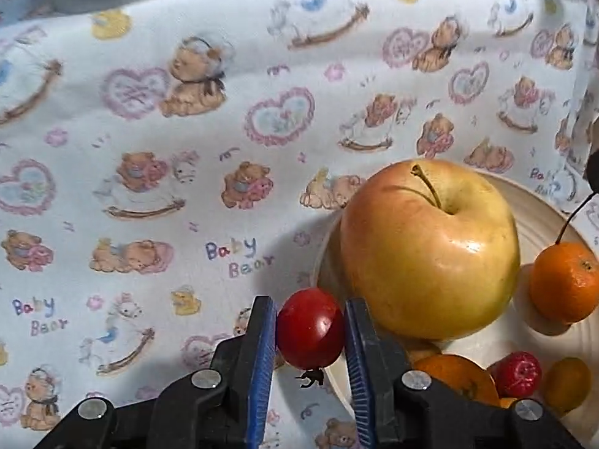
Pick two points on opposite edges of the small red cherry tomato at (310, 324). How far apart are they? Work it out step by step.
Actual span ≈ 2.8 cm
Edge pixels: (310, 287), (310, 369)
Span in pixels = 369 − 287 = 82 px
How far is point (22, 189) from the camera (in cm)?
14.0
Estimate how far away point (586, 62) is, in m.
0.242
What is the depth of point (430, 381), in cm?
7.7
